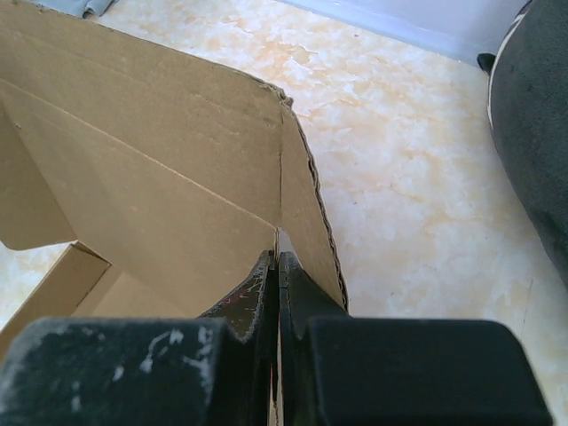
1. Depth reading at the surface at column 400, row 23? Give it in centimeters.
around 48.2cm
2. For this photo, is the surface at column 69, row 86 or the surface at column 323, row 88 closer to the camera?
the surface at column 69, row 86
3. Estimate depth: the surface at column 505, row 248. Give it in centimeters.
around 35.8cm
4. What's the range from the camera to the surface at column 524, row 180? Give it in centimeters.
around 30.0cm
5. Estimate depth: the surface at column 52, row 121. Give it in centimeters.
around 21.5cm
